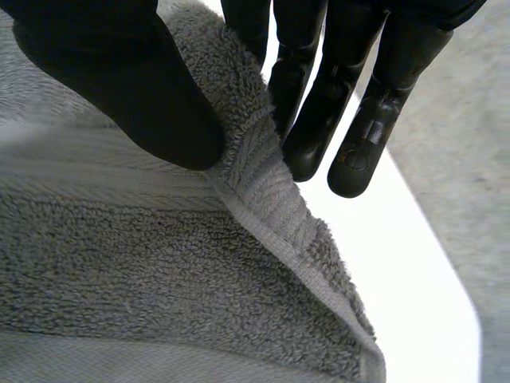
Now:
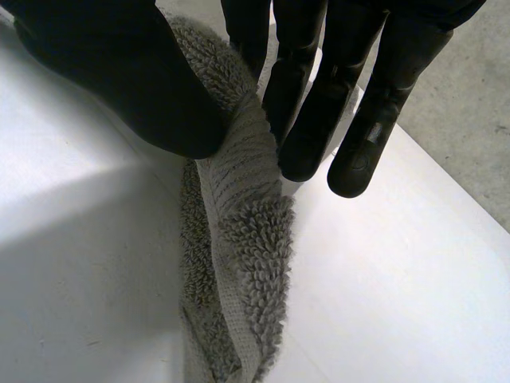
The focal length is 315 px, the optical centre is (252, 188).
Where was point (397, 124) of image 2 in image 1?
[385, 149]
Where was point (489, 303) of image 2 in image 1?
[412, 341]
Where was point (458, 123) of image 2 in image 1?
[443, 163]
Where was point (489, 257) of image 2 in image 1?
[430, 298]
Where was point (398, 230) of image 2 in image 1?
[347, 256]
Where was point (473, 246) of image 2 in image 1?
[418, 284]
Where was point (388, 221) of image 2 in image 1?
[341, 246]
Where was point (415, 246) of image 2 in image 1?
[359, 276]
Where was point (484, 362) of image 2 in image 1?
out of view
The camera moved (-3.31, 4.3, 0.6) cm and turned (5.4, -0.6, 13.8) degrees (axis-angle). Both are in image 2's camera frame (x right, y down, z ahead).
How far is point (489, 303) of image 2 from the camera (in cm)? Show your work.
In image 1: (412, 341)
Lens distortion: small
Corrected for the turn = (412, 341) rotated by (-5.4, 0.6, -13.8) degrees = (461, 334)
Shift in y = 334 − 303 = 31 px
Pixels from centre = 334 − 188 = 146 px
Depth = (focal length × move down − pixels from centre × move ahead) ÷ shift = (315 × 4.3 − 146 × 0.6) ÷ 31 = (1354.5 − 87.6) ÷ 31 = 1266.9 ÷ 31 = 40.9 cm
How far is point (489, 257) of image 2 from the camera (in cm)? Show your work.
In image 1: (430, 298)
Lens distortion: small
Corrected for the turn = (430, 298) rotated by (-5.4, 0.6, -13.8) degrees = (466, 284)
Shift in y = 284 − 257 = 27 px
Pixels from centre = 284 − 188 = 96 px
Depth = (focal length × move down − pixels from centre × move ahead) ÷ shift = (315 × 4.3 − 96 × 0.6) ÷ 27 = (1354.5 − 57.6) ÷ 27 = 1296.9 ÷ 27 = 48.0 cm
